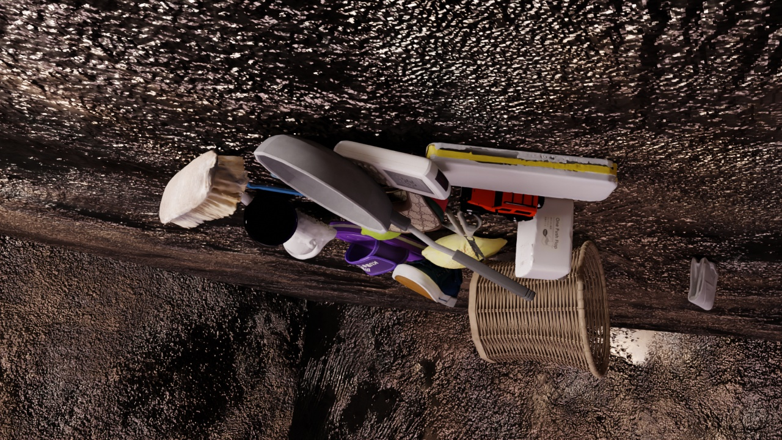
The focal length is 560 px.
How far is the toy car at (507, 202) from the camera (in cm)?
68.5
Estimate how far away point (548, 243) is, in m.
0.756
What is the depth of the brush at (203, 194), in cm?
81.0
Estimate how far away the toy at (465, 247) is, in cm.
105.8
